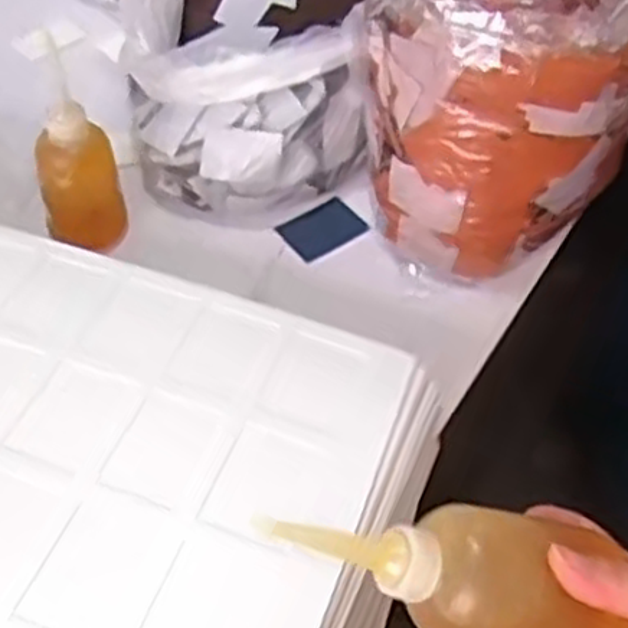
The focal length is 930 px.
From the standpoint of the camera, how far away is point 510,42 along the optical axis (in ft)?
1.950

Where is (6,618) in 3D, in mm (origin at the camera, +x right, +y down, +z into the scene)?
(-147, 146, 444)

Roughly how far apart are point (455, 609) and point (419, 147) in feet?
1.249

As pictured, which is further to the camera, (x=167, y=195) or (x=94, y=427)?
(x=167, y=195)

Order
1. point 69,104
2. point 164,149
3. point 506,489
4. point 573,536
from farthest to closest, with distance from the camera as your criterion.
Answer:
1. point 506,489
2. point 164,149
3. point 69,104
4. point 573,536

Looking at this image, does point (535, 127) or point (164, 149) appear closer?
point (535, 127)

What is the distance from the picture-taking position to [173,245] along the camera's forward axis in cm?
77.2

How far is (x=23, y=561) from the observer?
46.6 cm

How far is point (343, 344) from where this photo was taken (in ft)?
1.956

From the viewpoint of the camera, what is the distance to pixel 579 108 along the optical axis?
62.6 cm

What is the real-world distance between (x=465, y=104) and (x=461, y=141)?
1.12 inches

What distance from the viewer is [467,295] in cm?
73.4

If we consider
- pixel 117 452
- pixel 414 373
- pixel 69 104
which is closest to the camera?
pixel 117 452

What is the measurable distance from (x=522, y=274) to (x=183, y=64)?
31.1 centimetres

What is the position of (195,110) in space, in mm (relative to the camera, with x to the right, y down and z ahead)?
(-96, -165, 747)

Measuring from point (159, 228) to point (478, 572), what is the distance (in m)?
0.474

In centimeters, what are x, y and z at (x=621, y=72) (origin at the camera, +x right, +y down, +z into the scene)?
(20.4, -16.0, 62.5)

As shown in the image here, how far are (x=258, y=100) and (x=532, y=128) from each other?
22.0 cm

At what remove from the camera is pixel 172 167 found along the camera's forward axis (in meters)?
0.758

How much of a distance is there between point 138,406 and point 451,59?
309 mm

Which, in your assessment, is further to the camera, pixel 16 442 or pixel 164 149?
pixel 164 149

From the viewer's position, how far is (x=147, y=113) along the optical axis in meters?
0.778

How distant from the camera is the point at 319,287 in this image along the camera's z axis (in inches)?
29.18
